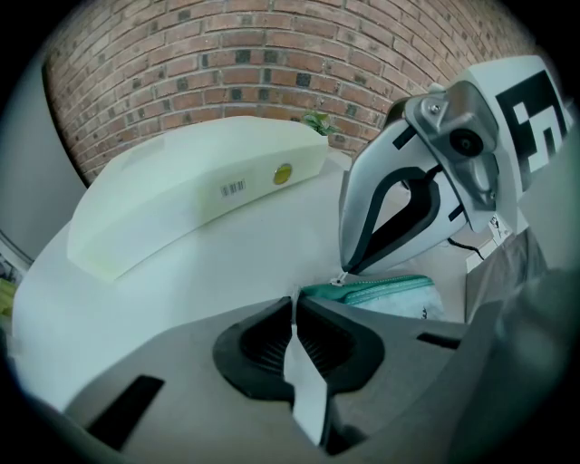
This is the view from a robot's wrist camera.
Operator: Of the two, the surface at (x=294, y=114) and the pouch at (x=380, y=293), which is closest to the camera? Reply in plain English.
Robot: Of the pouch at (x=380, y=293) and the surface at (x=294, y=114), the one nearer the lens is the pouch at (x=380, y=293).
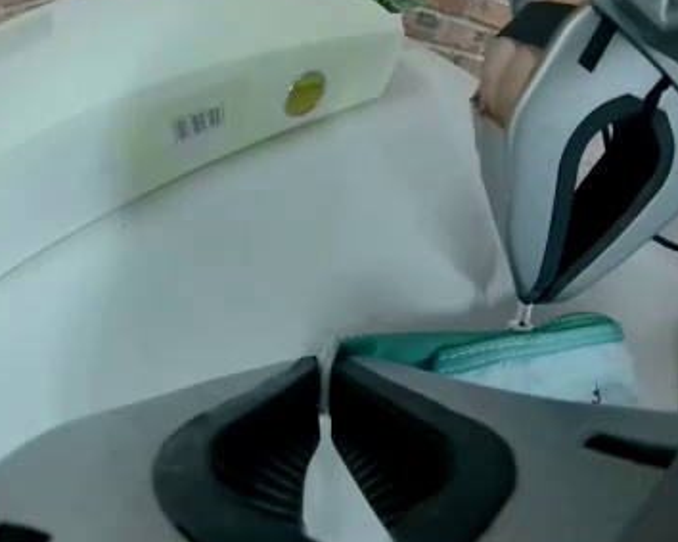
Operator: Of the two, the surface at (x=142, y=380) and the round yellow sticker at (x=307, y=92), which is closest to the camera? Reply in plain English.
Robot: Of the round yellow sticker at (x=307, y=92) and the surface at (x=142, y=380), the one nearer the lens is the surface at (x=142, y=380).
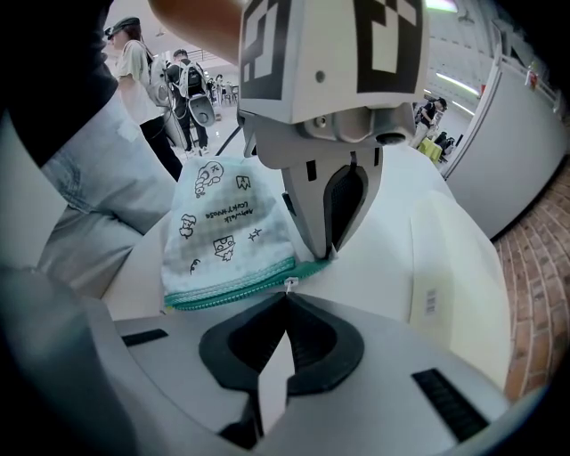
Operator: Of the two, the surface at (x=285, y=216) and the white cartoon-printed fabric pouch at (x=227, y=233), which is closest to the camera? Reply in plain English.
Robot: Of the white cartoon-printed fabric pouch at (x=227, y=233) and the surface at (x=285, y=216), the one nearer the lens is the white cartoon-printed fabric pouch at (x=227, y=233).
